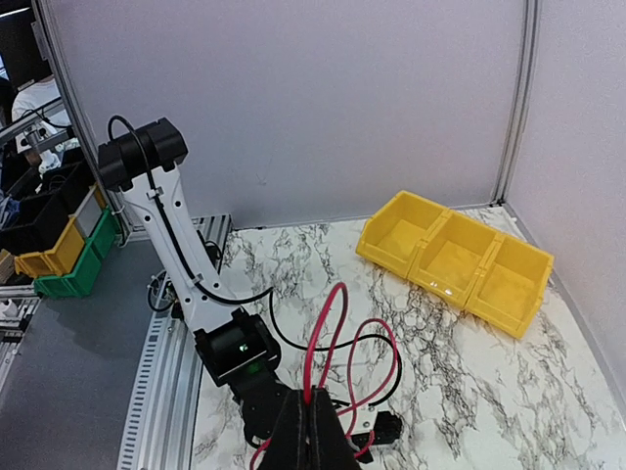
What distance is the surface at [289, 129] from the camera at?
0.719 meters

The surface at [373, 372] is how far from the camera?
0.496 meters

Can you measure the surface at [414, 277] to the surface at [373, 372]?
0.192 meters

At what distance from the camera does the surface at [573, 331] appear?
0.478 meters

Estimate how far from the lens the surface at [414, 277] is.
0.592 meters

